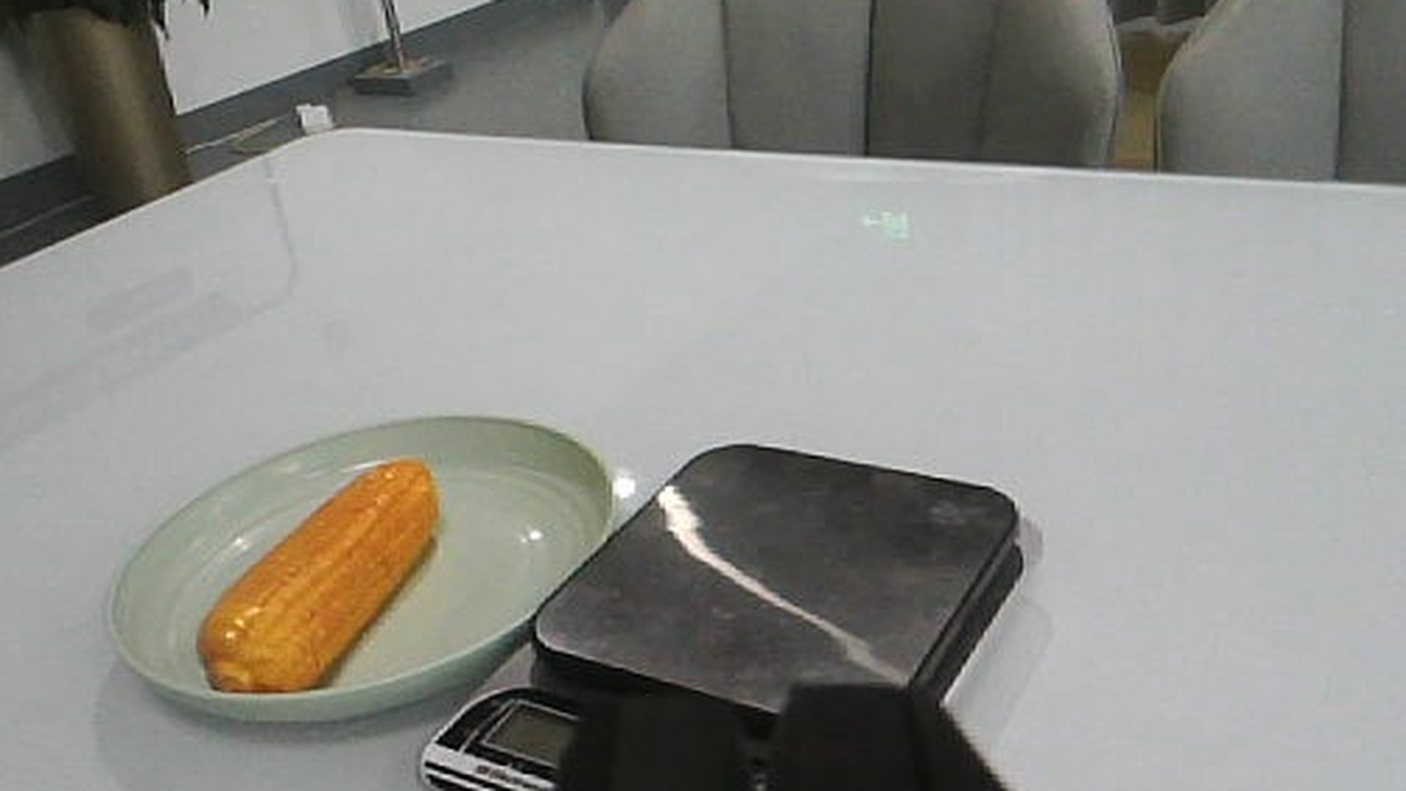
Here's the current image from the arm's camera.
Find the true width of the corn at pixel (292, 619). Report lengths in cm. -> 4.5 cm or so.
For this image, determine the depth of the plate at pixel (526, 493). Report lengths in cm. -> The camera is 60.0 cm from the plate at pixel (526, 493).
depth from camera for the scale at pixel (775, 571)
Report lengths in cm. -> I'd say 47.6 cm.
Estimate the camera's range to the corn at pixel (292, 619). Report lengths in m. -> Looks like 0.486 m.
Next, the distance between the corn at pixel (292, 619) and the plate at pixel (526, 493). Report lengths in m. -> About 0.138 m apart.
